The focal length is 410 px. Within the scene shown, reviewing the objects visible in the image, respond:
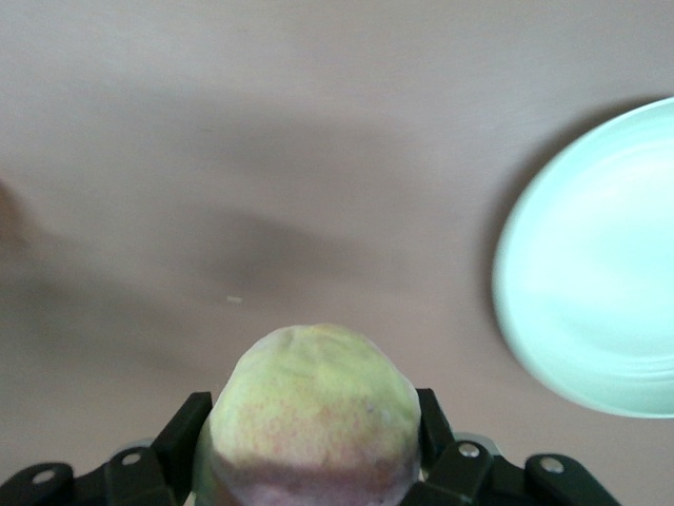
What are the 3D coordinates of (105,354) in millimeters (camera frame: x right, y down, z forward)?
(-223, 95, 385)

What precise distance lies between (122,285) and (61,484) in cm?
29.3

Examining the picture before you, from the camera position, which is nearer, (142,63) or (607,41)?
(607,41)

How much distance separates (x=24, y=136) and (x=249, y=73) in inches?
7.96

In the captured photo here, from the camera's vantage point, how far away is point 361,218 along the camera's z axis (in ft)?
1.028

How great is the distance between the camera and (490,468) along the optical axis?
3.99 inches

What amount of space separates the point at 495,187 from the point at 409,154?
2.61 inches

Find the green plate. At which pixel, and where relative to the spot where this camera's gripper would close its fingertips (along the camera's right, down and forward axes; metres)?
[599,264], offset (0.197, -0.053, 0.126)

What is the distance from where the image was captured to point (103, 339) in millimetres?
381

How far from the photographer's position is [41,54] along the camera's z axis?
31.4cm

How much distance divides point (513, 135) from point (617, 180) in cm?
7.5

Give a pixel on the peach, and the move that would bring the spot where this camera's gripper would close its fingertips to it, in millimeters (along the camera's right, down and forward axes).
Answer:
(310,405), offset (3, -20, -56)

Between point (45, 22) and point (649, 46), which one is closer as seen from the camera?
point (649, 46)

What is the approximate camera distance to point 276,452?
4.04 inches

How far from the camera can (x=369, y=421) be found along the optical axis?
0.109 m

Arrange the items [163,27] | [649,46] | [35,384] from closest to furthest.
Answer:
[649,46], [163,27], [35,384]

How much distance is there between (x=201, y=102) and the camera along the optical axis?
307 mm

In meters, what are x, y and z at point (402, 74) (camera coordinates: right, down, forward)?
(0.044, -0.125, 0.281)

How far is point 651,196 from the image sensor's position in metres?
0.273
